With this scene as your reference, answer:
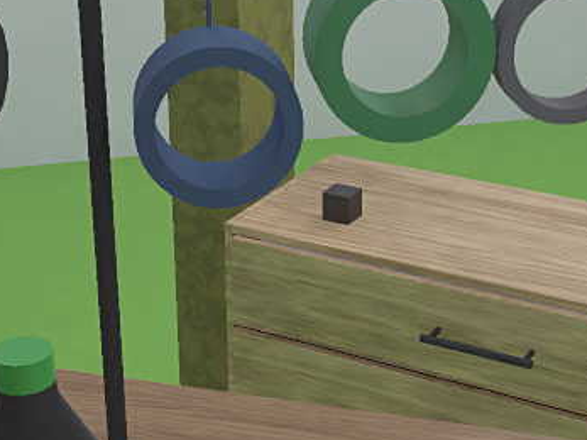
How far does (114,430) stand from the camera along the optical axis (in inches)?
35.13

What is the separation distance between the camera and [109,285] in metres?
0.85

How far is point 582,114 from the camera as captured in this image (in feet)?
2.71

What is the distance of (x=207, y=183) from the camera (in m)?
0.80

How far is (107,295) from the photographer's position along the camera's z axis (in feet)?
2.80

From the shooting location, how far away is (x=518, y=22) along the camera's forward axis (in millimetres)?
797

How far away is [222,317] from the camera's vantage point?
6.552ft

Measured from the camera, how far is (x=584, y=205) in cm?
181.0
